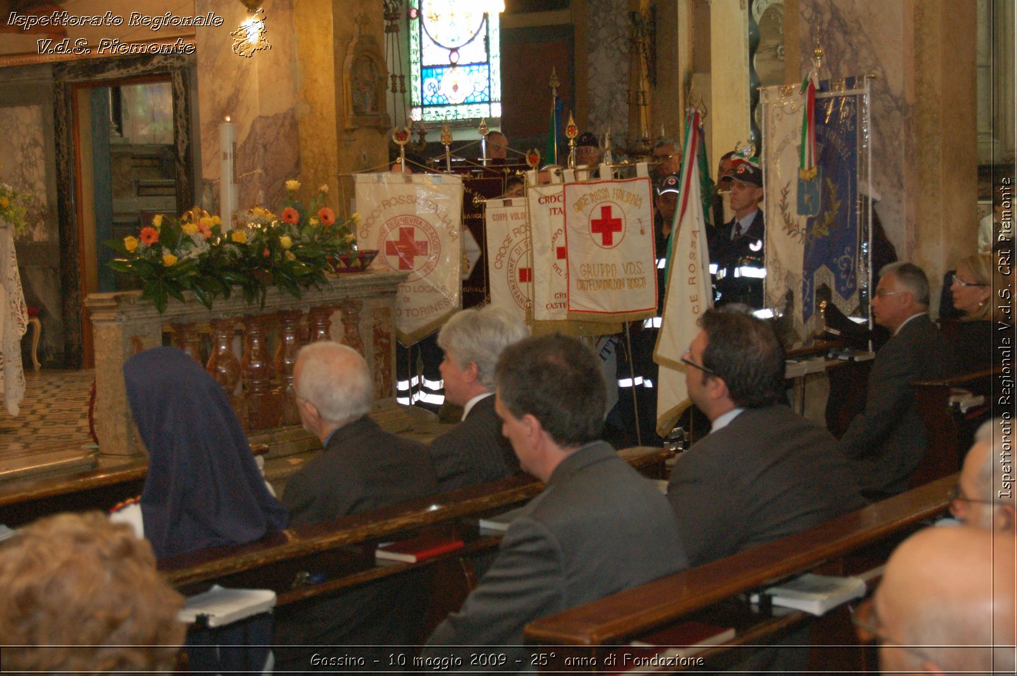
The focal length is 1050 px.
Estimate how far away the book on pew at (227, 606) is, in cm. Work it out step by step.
Opposite edges: (178, 619), (273, 591)
True size ≈ 22.7 cm
Size in pixels = √((273 − 178)² + (619 − 591)²) = 99 px
Distance = focal length × true size ÷ size in pixels = 1050 × 22.7 ÷ 99 = 240.8 cm
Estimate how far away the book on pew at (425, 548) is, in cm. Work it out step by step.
Opposite edges: (376, 558), (462, 540)
True size ≈ 24.6 cm
Size in pixels = √((462 − 376)² + (558 − 540)²) = 88 px
Distance = focal length × true size ÷ size in pixels = 1050 × 24.6 ÷ 88 = 293.5 cm
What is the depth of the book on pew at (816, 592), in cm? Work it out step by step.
Opposite edges: (766, 590), (861, 596)
True size ≈ 23.2 cm
Size in pixels = √((861 − 766)² + (596 − 590)²) = 95 px
Distance = focal length × true size ÷ size in pixels = 1050 × 23.2 ÷ 95 = 256.4 cm
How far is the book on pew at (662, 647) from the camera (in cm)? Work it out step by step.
Opposite edges: (604, 671), (734, 628)
True size ≈ 29.0 cm
Size in pixels = √((734 − 604)² + (671 − 628)²) = 137 px
Distance = focal length × true size ÷ size in pixels = 1050 × 29.0 ÷ 137 = 222.3 cm
